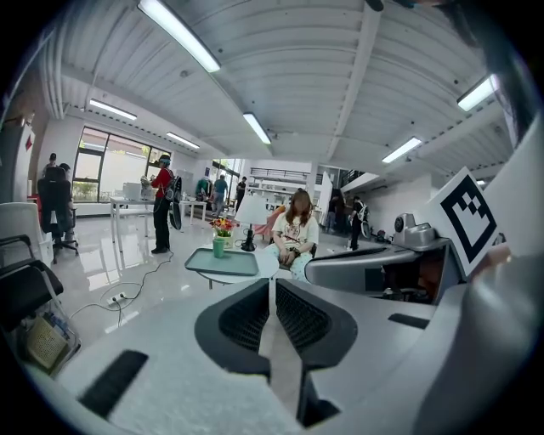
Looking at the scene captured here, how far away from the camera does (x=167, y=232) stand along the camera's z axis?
5.838ft

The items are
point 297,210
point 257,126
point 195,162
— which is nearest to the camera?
point 297,210

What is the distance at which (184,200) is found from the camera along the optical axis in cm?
282.2

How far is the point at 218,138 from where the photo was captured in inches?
141.68

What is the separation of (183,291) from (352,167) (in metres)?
5.11

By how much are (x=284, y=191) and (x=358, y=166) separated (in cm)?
266.7

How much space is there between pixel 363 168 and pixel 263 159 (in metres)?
3.52

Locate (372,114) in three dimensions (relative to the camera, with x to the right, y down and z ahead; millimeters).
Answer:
(1798, -1838, 1559)

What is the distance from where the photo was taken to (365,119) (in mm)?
1766

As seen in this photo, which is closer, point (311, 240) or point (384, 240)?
point (311, 240)

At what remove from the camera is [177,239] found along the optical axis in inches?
91.02

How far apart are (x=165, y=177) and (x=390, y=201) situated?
697.5 centimetres

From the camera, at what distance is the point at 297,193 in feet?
4.60

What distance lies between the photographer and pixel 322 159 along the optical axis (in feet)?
12.85

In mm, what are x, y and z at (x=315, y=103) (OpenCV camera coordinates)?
(775, -2017, 1763)

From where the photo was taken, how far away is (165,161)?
159.0 centimetres

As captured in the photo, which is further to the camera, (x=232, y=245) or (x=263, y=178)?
(x=263, y=178)

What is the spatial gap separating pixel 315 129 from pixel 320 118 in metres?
0.43

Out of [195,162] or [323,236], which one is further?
[195,162]

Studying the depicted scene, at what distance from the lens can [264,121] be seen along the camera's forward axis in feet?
8.57

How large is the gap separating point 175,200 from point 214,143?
322.9cm

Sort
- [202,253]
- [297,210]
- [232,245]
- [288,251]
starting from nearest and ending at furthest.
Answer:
[202,253]
[232,245]
[288,251]
[297,210]

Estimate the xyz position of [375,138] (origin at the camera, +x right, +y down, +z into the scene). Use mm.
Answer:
(2388, -1810, 2216)
